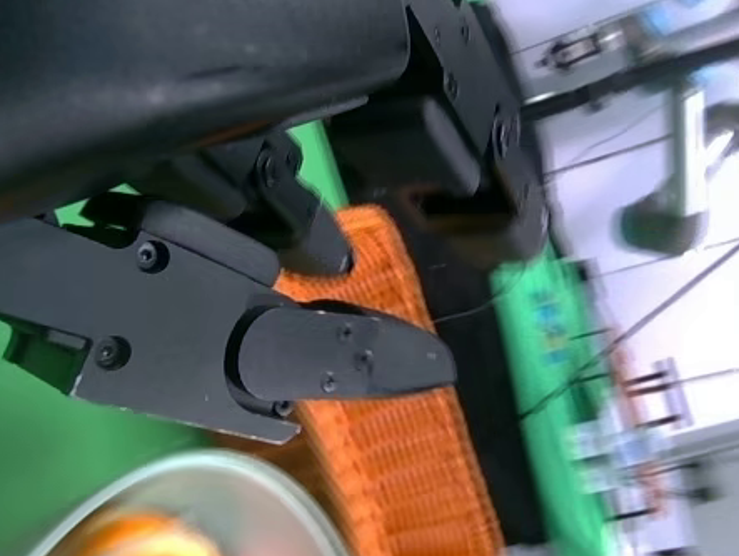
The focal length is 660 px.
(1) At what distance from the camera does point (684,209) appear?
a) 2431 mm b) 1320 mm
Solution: b
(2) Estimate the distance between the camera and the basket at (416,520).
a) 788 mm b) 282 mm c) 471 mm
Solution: c
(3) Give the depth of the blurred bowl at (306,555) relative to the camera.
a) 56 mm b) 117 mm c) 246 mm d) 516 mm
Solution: c
